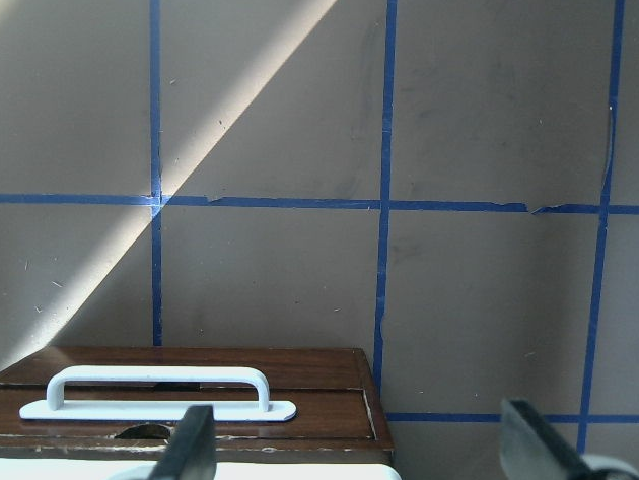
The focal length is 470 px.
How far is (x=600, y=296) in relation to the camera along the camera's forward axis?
0.51m

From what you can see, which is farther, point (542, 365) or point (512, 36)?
point (542, 365)

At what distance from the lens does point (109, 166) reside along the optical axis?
491mm

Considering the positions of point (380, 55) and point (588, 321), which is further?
point (588, 321)

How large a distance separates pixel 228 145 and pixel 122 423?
0.28 metres

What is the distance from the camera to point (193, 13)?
0.47 meters

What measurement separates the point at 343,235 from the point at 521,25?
28.1cm

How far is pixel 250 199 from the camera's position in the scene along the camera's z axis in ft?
1.63

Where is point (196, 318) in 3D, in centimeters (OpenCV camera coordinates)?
(-13.3, 8.5, 51.0)

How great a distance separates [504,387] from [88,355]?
0.44 metres

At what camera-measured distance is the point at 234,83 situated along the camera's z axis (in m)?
0.48

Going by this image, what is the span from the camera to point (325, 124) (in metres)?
0.49

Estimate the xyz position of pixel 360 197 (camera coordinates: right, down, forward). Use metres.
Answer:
(0.043, -0.045, 0.497)

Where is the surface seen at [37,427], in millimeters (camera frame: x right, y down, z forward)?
(-200, 133, 331)

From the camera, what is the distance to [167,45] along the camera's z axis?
478 mm

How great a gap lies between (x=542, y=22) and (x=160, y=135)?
0.41m

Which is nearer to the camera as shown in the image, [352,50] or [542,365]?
[352,50]

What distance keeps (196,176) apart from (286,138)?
10.2cm

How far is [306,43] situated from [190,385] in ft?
1.14

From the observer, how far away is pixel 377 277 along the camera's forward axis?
507mm

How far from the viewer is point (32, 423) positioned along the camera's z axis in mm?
338
